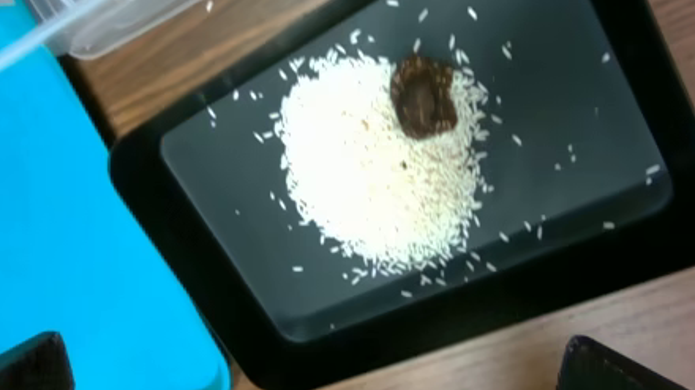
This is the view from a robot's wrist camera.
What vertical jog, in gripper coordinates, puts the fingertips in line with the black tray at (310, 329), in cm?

down by 16.5

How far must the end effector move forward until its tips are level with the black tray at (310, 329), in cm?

19.7

